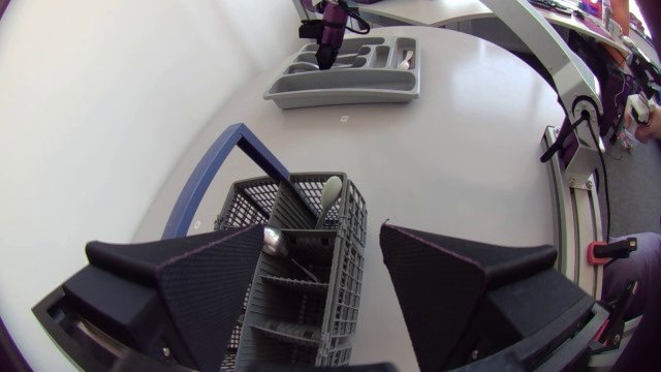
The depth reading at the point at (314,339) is 158 millimeters.
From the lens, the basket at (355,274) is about 220 millimeters away.
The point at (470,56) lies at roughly 467 millimeters from the camera.
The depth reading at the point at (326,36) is 467 millimeters.
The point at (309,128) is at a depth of 491 millimeters.
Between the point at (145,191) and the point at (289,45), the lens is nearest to the point at (145,191).
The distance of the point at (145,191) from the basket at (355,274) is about 642 millimeters.
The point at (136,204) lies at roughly 522 millimeters from the camera.
